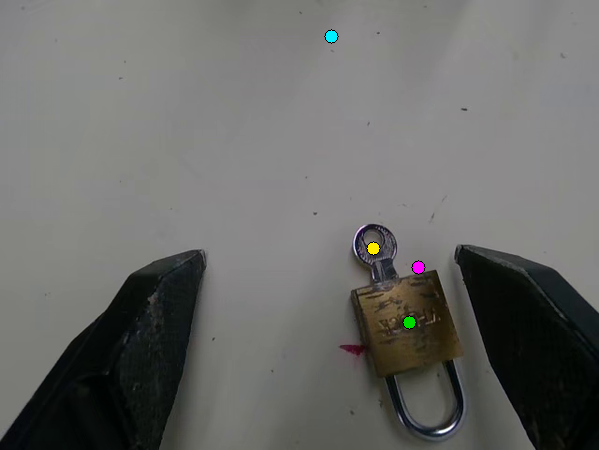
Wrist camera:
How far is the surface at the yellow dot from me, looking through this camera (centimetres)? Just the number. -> 10.7
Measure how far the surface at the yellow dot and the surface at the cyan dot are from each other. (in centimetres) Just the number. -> 7.7
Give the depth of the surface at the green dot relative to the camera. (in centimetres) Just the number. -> 9.4
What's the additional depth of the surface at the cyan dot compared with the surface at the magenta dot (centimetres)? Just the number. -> 2.1
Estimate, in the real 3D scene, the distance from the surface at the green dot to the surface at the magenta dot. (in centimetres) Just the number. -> 2.0
